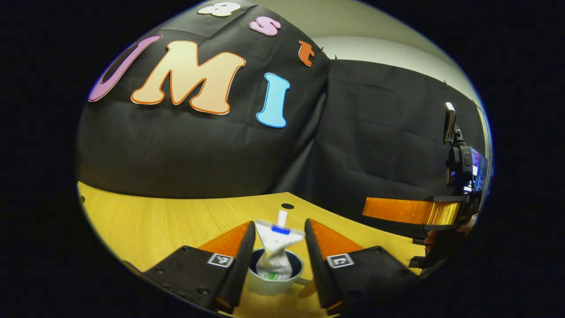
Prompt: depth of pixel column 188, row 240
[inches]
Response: 8.5in

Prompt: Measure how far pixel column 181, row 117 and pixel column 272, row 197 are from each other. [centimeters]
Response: 49.5cm

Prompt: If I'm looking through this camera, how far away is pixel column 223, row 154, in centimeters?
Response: 45.1cm

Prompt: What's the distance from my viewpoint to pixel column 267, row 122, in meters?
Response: 0.543m

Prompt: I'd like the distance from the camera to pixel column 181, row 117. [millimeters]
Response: 320mm

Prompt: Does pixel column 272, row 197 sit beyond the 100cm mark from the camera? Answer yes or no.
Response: No

